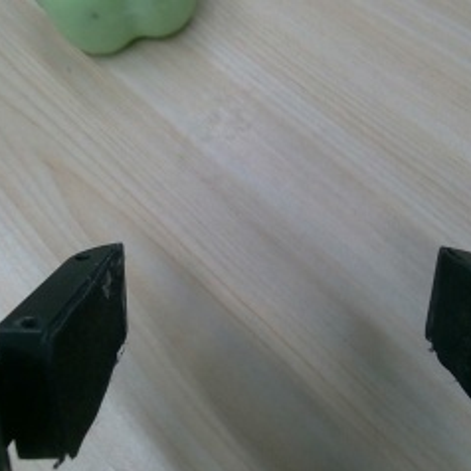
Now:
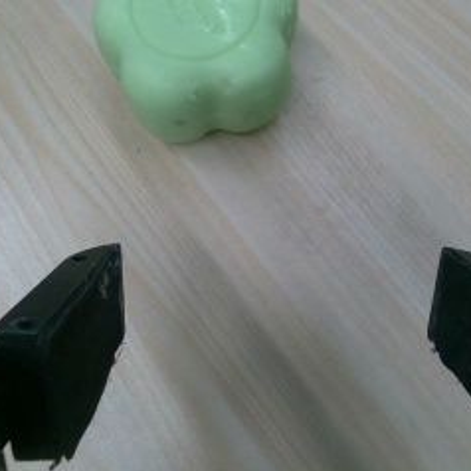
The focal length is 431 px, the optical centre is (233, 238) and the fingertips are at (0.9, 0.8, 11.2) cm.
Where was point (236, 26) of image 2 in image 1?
out of view
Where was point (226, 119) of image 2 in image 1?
[142, 14]
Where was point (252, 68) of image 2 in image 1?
out of view
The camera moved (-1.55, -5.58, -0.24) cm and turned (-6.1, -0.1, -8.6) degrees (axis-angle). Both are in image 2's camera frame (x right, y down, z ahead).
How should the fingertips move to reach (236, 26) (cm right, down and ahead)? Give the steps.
Same point in image 1: out of view, so can't triangulate
Depth by eye ≈ 12.2 cm
Right of the camera = (x - centre x) × depth / focal length = (236 - 233) × 12.2 / 431 = 0.1 cm
Down from the camera = (y - centre y) × depth / focal length = (26 - 238) × 12.2 / 431 = -6.0 cm
From the fingertips = (right, down, depth) - fingertips = (0.1, -6.0, 12.2) - (0.9, 0.8, 11.2) = (-0.8, -6.8, 1.0) cm
Between the fingers? no
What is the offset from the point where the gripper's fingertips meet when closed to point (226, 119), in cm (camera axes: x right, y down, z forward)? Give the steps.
Same point in image 1: (142, 14)
Lens distortion: small
With the camera's turn undone = (142, 14) rotated by (6.1, 0.1, 8.6) degrees = (177, -60)
Shift in y = -60 - 119 = -179 px
Pixels from centre = -60 - 238 = -298 px
Depth = (focal length × move down - pixels from centre × move ahead) / shift = (431 × (-5.58) - (-298) × (-0.24)) / (-179) = (-2404.98 - 71.52) / (-179) = -2476.5 / (-179) = 13.8 cm
Right of the camera = (x - centre x) × depth / focal length = (226 - 233) × 13.8 / 431 = -0.2 cm
Down from the camera = (y - centre y) × depth / focal length = (119 - 238) × 13.8 / 431 = -3.8 cm
From the fingertips = (right, down, depth) - fingertips = (-0.2, -3.8, 13.8) - (0.9, 0.8, 11.2) = (-1.1, -4.6, 2.6) cm
Between the fingers? no
